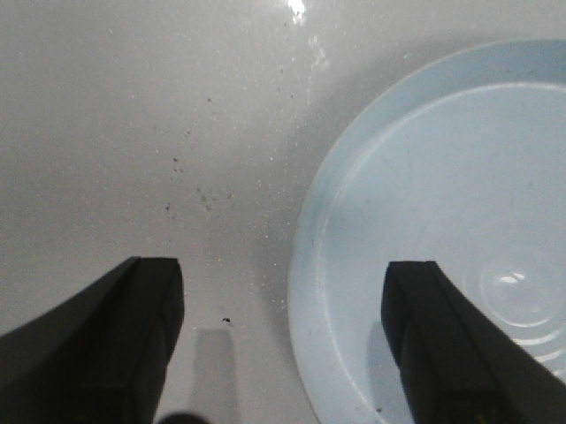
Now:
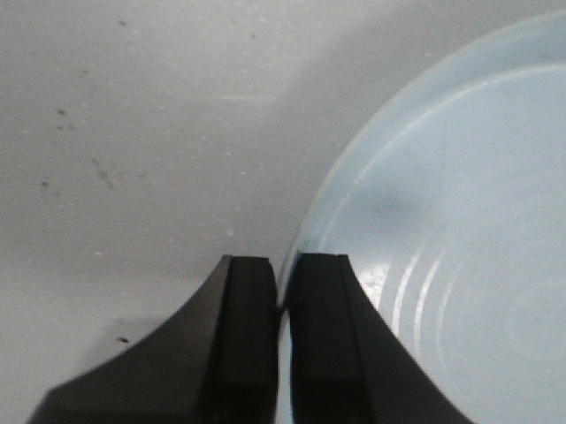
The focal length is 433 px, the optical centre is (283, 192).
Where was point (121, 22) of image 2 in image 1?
[208, 99]
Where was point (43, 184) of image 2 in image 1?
[167, 208]
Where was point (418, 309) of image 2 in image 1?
hidden
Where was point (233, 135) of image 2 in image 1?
[286, 159]
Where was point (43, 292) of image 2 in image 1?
hidden
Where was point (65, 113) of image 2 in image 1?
[177, 160]
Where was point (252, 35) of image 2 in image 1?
[291, 93]
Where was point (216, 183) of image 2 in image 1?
[278, 193]
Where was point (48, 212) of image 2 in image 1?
[170, 227]
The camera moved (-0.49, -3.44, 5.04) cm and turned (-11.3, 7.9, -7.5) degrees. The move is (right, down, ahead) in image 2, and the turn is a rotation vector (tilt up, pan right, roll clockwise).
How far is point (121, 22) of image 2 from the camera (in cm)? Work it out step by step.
Match in image 1: (208, 99)
Lens distortion: small
Corrected for the turn = (208, 99) rotated by (11.3, -7.9, 7.5) degrees = (157, -15)
Parallax in y = -15 - 22 = -37 px
Pixels from centre = -15 - 192 = -207 px
Depth = (focal length × move down - pixels from centre × move ahead) / parallax = (433 × (-3.44) - (-207) × 5.04) / (-37) = (-1489.52 - (-1043.28)) / (-37) = -446.24 / (-37) = 12.1 cm
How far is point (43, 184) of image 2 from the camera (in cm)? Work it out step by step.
Match in image 1: (167, 208)
Lens distortion: small
Corrected for the turn = (167, 208) rotated by (11.3, -7.9, 7.5) degrees = (102, 100)
Parallax in y = 100 - 184 = -84 px
Pixels from centre = 100 - 192 = -92 px
Depth = (focal length × move down - pixels from centre × move ahead) / parallax = (433 × (-3.44) - (-92) × 5.04) / (-84) = (-1489.52 - (-463.68)) / (-84) = -1025.84 / (-84) = 12.2 cm
